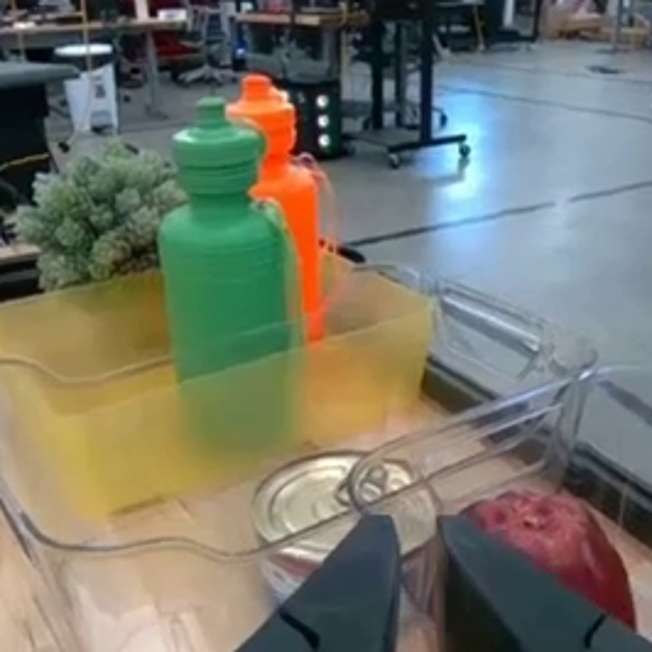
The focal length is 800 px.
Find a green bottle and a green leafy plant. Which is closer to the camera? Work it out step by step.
Green bottle: at (226, 248), depth: about 42.4 cm
Green leafy plant: at (89, 221), depth: about 56.1 cm
Comparison: 42.4 < 56.1
Closer to the camera: green bottle
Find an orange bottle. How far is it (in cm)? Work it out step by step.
Pixel: (285, 177)
Edges: (249, 76), (320, 307)
Size in the image = sqrt((320 - 249)^2 + (307 - 76)^2) = 242 px
Real size: about 15.5 cm
Distance from the camera = focal length * real size / size in the image = 800 * 15.5 / 242 = 51.2 cm
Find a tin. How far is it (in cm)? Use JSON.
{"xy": [302, 493], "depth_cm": 37.0}
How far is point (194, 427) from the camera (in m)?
0.439
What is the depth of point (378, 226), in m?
3.840
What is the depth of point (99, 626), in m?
0.362
